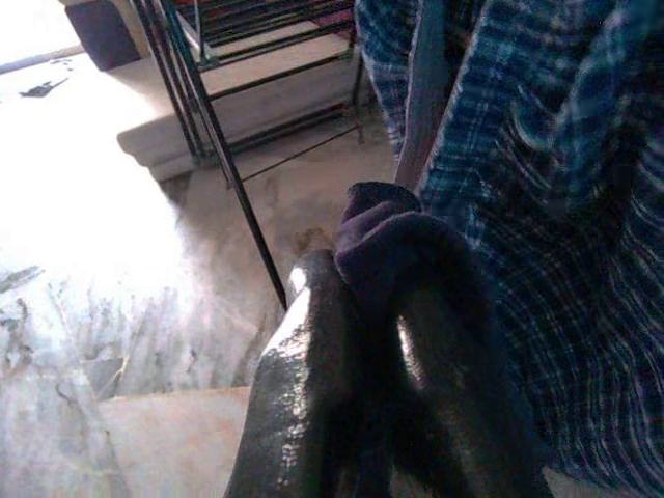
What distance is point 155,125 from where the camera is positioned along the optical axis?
1.10 metres

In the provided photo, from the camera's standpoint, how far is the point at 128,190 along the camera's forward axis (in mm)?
1197

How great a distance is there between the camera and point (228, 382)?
761mm

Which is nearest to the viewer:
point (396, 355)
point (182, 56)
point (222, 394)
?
point (396, 355)

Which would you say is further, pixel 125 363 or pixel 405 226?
pixel 125 363

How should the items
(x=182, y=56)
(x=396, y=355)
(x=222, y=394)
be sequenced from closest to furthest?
(x=396, y=355) < (x=182, y=56) < (x=222, y=394)

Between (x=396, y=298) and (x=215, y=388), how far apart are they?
0.77 meters

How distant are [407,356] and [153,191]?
124.7cm

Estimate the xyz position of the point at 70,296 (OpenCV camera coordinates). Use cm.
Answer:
(-60.7, 10.6, 94.9)

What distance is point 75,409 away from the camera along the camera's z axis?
0.77 metres

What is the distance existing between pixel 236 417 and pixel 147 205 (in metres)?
0.67

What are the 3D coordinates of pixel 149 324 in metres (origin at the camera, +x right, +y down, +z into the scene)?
(-0.387, 0.155, 0.868)

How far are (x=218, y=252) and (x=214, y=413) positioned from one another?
14.90 inches

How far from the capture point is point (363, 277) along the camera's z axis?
0.07 metres

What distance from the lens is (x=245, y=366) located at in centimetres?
77.6

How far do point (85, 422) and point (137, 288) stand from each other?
0.953ft

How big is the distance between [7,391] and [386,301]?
1.02 metres

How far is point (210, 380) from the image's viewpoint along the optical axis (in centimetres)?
76.9

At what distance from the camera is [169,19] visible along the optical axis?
0.57 metres

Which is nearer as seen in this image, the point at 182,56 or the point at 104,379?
the point at 182,56

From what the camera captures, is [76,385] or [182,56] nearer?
[182,56]

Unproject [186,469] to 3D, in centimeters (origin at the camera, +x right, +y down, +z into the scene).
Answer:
(-24.3, 35.5, 67.5)

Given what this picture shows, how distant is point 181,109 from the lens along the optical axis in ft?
3.49
